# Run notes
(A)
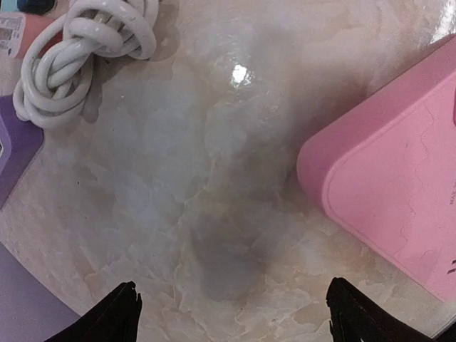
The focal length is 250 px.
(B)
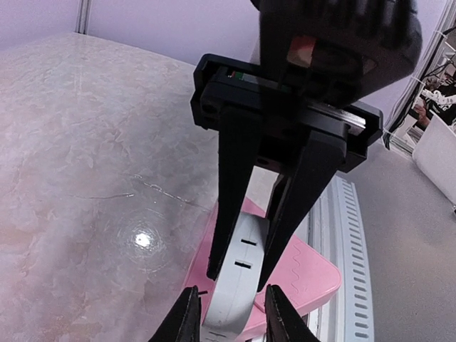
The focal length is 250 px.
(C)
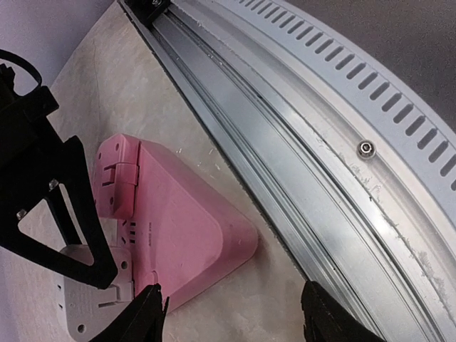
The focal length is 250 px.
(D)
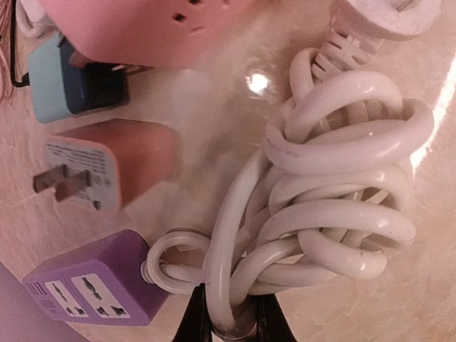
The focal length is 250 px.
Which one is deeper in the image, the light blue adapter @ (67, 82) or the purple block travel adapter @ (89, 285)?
the purple block travel adapter
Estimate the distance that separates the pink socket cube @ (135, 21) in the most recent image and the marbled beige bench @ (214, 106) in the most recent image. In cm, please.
5.8 centimeters
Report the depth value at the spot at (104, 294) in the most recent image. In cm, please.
11.8 centimeters
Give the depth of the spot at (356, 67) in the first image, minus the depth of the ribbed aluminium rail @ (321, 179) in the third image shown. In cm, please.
-4.5 centimeters
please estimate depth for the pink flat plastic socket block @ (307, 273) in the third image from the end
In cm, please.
16.7 centimeters
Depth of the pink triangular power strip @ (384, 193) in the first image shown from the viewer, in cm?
7.2 centimeters
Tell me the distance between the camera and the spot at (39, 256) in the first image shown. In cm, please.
20.5 centimeters
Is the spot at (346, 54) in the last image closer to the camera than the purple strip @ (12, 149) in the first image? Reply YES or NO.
YES
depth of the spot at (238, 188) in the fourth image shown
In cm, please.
8.2 centimeters
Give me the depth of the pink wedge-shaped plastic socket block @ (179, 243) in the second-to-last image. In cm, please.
13.7 centimeters
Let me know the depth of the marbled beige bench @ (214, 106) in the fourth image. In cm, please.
10.2 centimeters
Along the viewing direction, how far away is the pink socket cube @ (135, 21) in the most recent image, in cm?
4.7 centimeters
